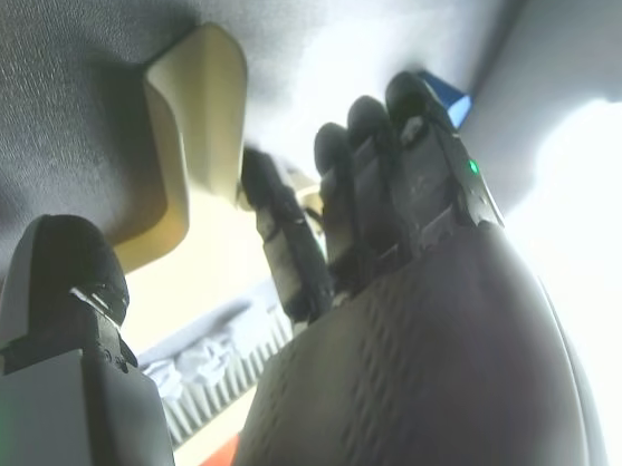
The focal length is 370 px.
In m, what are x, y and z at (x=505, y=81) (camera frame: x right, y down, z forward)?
(0.177, -0.139, 0.324)

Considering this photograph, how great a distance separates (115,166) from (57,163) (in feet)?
0.06

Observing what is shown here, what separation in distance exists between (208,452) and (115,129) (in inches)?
12.17

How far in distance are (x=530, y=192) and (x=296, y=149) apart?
26.1 cm

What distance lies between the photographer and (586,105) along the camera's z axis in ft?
0.88

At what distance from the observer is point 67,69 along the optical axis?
111 millimetres

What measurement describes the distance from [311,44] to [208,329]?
8.20 inches

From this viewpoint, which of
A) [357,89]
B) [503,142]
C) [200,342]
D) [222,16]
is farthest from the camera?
[503,142]

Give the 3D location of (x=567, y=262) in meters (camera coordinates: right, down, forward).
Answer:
(0.261, 0.030, 0.352)

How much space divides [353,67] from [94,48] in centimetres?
12.8

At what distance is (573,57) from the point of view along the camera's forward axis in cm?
26.6

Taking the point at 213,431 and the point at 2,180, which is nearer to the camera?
the point at 2,180

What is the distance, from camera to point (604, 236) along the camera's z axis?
30.7 centimetres

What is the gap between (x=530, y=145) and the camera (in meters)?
0.33

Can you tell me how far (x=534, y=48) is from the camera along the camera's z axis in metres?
0.29

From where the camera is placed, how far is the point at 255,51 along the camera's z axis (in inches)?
5.96

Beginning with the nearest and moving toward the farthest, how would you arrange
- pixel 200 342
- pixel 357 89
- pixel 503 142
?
pixel 357 89 → pixel 200 342 → pixel 503 142

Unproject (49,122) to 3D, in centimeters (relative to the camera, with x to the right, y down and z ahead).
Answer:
(-7.8, -3.3, 11.7)

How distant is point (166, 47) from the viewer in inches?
4.95

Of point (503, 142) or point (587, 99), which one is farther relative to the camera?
point (503, 142)

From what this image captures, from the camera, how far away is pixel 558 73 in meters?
0.28
